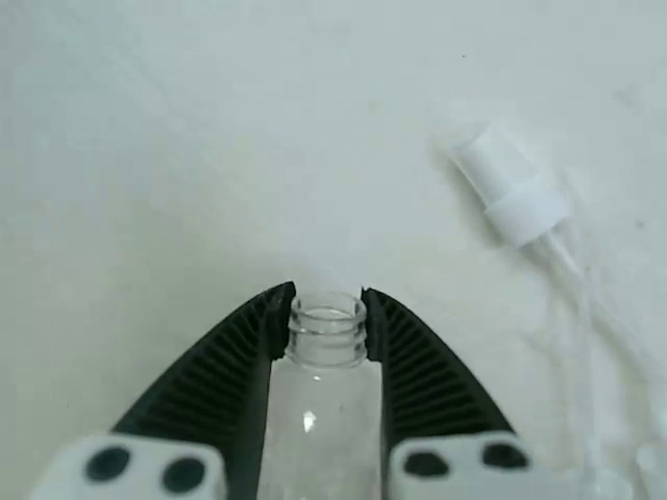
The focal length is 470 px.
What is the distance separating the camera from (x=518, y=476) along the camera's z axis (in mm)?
72

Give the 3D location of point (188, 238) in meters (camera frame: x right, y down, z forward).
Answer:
(-0.065, -0.005, 0.200)

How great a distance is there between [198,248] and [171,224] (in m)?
0.016

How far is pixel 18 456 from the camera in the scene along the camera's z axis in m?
0.246

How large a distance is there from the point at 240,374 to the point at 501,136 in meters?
0.117

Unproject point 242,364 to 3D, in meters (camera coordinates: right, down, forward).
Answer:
(-0.022, 0.025, 0.105)

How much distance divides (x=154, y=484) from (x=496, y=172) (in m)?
0.136

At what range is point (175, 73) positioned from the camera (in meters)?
0.189

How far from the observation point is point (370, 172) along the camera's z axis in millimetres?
176

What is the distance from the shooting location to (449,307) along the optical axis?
0.580ft

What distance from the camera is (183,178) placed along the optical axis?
0.643 feet

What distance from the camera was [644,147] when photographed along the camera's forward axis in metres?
0.155

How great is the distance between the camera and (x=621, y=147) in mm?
157

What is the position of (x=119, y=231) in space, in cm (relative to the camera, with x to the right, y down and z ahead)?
(-9.8, -0.8, 20.8)

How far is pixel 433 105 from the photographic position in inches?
6.55

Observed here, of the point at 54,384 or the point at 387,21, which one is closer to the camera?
the point at 387,21

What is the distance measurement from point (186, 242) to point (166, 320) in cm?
3.8

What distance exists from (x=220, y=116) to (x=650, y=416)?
0.628 ft

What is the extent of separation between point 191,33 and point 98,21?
44 millimetres
